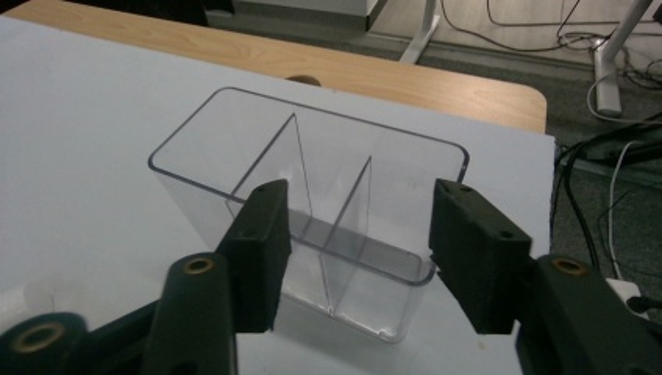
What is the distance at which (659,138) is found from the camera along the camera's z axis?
1.09 m

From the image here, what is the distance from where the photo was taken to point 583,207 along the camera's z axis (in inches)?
38.93

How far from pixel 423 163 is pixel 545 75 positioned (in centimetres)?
151.5

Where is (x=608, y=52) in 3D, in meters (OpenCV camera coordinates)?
(1.082, -0.527, 1.306)

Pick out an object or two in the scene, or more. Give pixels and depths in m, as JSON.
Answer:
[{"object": "organizer", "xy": [313, 166], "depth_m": 0.193}]

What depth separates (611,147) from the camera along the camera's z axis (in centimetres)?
108.5

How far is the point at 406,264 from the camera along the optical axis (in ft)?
0.70

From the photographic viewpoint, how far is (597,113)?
119.0cm

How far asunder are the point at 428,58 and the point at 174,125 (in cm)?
136.5

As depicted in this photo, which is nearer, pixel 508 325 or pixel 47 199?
pixel 508 325

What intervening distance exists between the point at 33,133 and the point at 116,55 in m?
0.14

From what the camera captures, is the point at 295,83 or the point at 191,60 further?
the point at 191,60

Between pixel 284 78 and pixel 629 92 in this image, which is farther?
pixel 629 92

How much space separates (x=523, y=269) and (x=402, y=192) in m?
0.11

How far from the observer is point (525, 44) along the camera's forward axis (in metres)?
1.48

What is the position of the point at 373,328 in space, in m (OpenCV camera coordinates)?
(0.024, 0.075, 0.181)

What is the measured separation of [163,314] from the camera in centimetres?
5.5

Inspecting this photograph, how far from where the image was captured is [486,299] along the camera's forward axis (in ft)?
0.25
